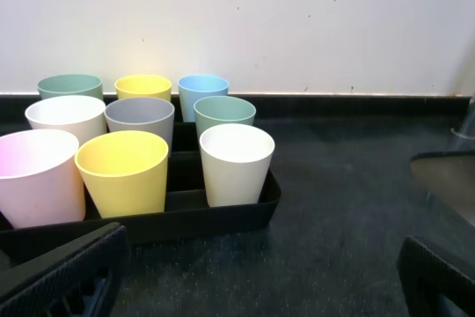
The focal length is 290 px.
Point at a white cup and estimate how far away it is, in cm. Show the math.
Location: (236, 144)
Opposite edges: (235, 125), (242, 204)
Apparent size = sqrt((242 - 235)^2 + (204 - 125)^2) = 79 px
Real size: about 8.8 cm
Distance = focal length * real size / apparent size = 290 * 8.8 / 79 = 32.3 cm
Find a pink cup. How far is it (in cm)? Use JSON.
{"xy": [27, 176], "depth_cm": 21.0}
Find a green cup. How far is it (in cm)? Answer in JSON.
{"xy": [218, 109], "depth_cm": 39.0}
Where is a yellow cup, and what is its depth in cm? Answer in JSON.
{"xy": [120, 159], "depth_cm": 29.0}
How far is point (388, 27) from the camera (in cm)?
53.0
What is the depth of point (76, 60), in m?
0.419
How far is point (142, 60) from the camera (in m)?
0.443
